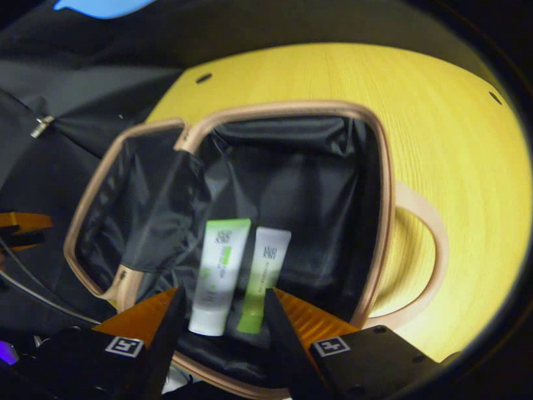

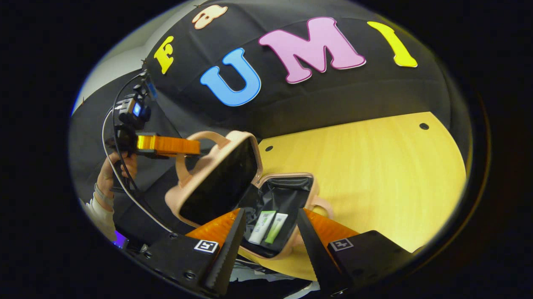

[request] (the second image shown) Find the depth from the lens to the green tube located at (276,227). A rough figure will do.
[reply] 340 mm
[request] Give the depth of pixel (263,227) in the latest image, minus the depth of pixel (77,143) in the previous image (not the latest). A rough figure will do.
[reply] -136 mm
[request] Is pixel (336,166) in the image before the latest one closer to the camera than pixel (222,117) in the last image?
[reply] Yes
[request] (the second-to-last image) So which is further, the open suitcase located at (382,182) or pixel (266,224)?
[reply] Pixel (266,224)
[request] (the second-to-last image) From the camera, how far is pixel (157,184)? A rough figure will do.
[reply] 217 mm
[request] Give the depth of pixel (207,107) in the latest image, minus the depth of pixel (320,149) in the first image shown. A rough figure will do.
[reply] 521 mm
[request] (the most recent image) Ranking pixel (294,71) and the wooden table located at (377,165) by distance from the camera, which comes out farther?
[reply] Pixel (294,71)
